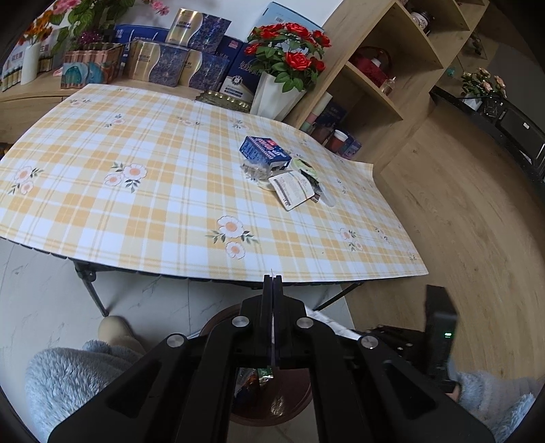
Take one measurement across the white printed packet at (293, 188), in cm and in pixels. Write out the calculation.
True span: about 7.2 cm
Edges: (284, 172), (302, 203)
Span in pixels = sqrt((302 - 284)^2 + (203 - 172)^2) = 36 px
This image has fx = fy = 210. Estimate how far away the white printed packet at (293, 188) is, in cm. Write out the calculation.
Depth = focal length * true span / span in pixels = 210 * 7.2 / 36 = 42.0 cm
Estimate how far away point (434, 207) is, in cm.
68.8
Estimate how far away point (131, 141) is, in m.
0.295
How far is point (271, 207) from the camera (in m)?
0.371
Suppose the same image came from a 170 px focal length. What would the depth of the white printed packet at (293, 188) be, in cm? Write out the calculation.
Depth = focal length * true span / span in pixels = 170 * 7.2 / 36 = 34.0 cm
